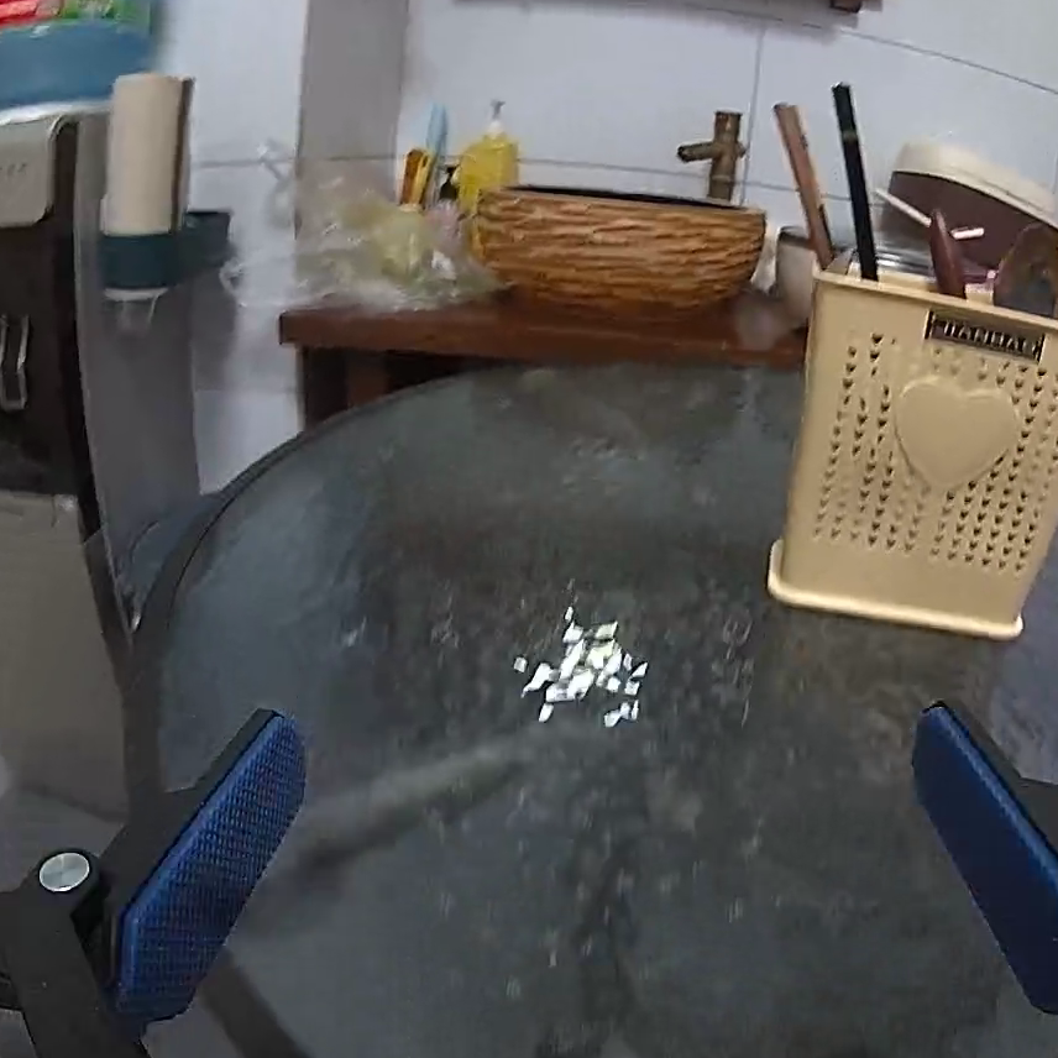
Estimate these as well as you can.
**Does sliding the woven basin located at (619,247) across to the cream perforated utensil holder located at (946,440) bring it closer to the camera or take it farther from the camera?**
Closer.

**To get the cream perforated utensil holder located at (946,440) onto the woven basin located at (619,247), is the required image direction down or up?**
Up.

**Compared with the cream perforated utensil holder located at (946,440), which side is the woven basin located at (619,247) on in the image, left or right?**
Left.

